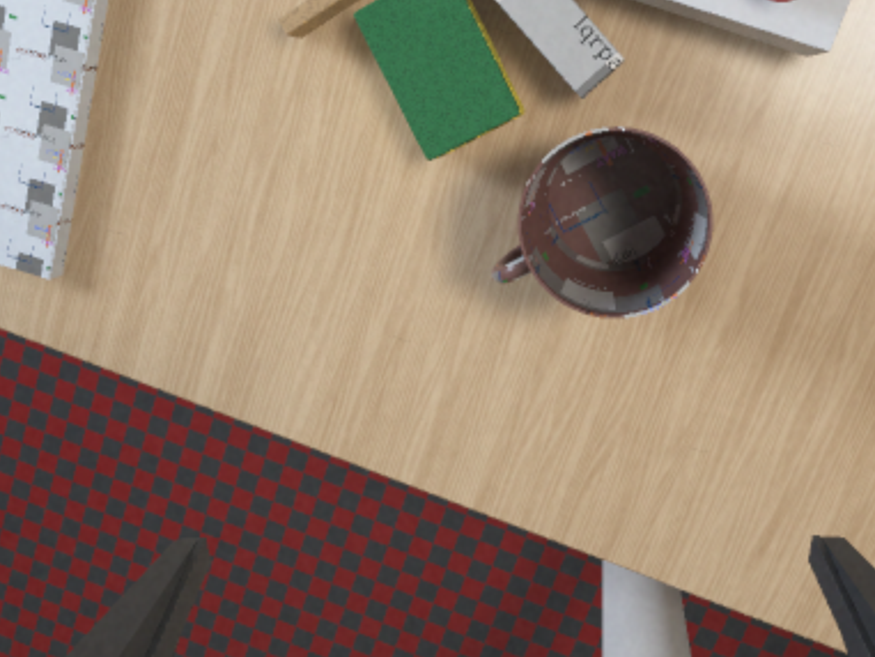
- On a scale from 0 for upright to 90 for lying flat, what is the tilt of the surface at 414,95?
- 90°
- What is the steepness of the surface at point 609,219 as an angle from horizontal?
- 0°
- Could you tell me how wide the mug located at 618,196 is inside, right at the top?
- 0.092 metres
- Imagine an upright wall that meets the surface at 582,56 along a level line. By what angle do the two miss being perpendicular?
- 0°
